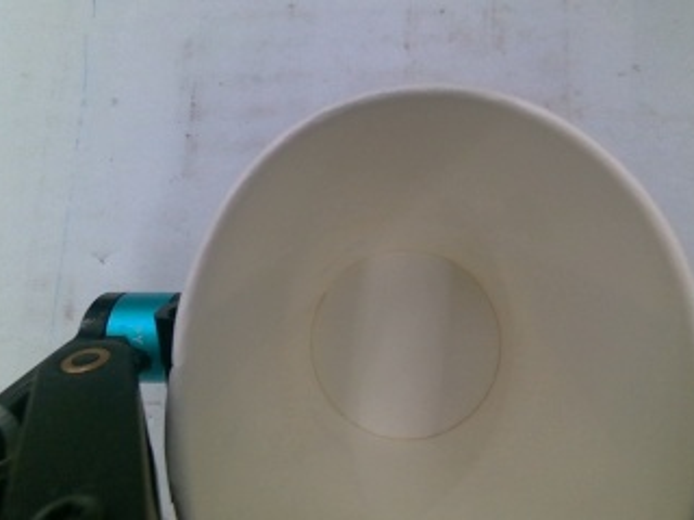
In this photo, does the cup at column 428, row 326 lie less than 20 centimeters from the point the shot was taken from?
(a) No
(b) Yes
(b) Yes
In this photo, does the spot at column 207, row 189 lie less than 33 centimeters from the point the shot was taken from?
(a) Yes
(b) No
(a) Yes
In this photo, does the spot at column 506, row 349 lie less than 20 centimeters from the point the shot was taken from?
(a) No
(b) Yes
(b) Yes
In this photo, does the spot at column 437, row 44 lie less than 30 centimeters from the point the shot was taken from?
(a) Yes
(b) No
(a) Yes
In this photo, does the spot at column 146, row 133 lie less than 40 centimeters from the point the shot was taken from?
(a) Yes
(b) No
(a) Yes
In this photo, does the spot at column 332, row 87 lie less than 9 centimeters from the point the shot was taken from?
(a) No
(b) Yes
(a) No
